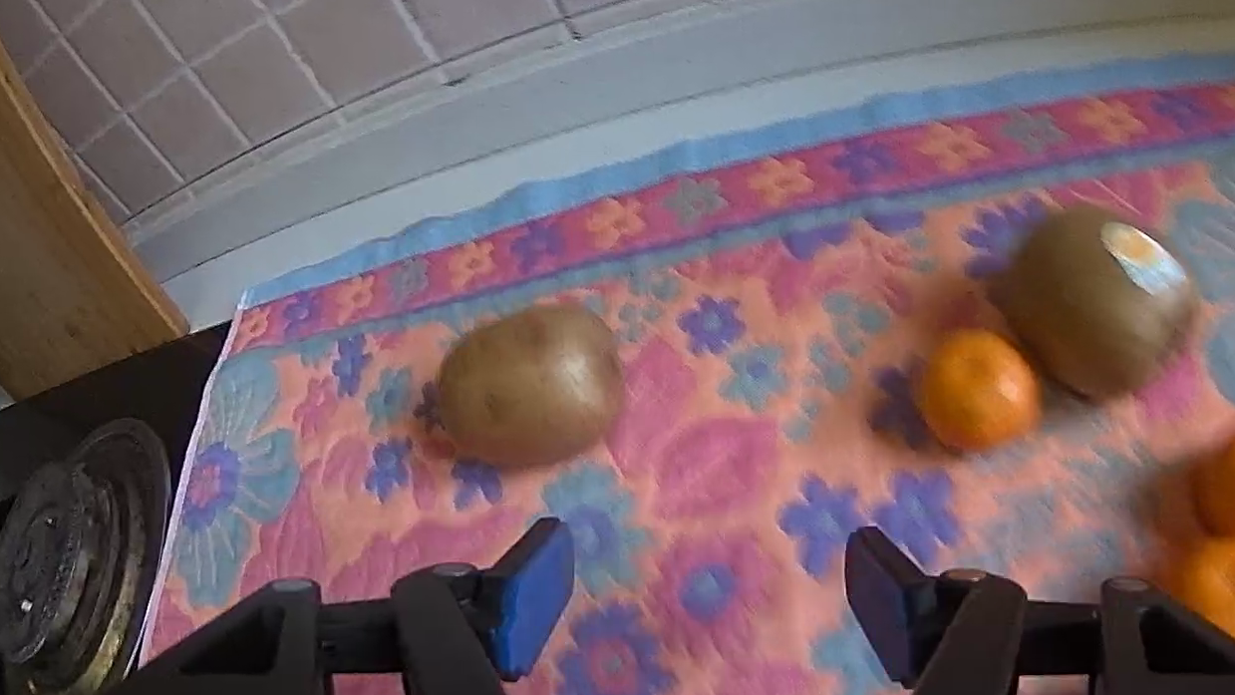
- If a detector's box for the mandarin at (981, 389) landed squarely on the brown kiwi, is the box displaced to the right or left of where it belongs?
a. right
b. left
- b
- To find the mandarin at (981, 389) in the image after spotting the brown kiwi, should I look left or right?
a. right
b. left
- a
